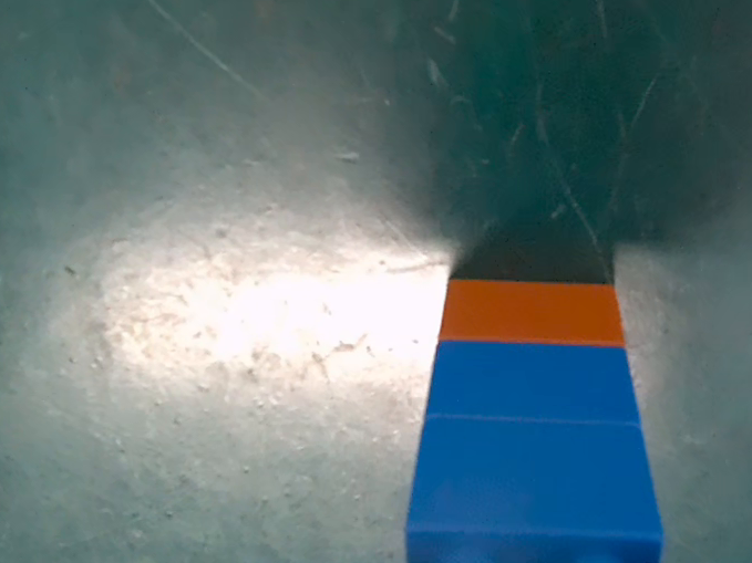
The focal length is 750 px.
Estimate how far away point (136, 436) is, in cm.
16.3
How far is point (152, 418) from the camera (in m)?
0.161
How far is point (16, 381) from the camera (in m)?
0.158
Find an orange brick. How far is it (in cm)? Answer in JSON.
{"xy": [490, 311], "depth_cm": 13.0}
